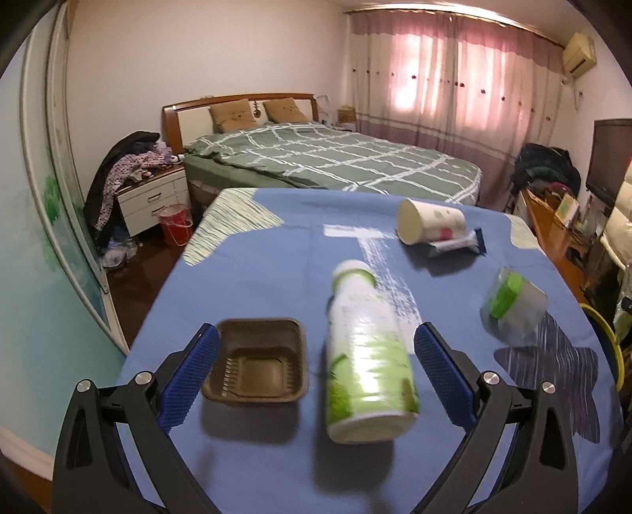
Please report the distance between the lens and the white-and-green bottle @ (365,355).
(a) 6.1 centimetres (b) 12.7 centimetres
(b)

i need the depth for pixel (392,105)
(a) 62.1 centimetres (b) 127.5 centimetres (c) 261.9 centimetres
(c)

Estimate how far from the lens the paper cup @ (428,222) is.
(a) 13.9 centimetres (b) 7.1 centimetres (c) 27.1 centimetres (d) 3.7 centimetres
(c)

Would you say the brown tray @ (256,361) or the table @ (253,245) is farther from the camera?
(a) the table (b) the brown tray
(a)

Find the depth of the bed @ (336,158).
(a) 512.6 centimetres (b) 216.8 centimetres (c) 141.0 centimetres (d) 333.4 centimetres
(c)

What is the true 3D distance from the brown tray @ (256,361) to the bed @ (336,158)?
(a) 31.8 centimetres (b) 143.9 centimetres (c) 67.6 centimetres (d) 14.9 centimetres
(b)

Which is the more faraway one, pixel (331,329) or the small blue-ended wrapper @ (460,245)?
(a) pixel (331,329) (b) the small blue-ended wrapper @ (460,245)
(b)

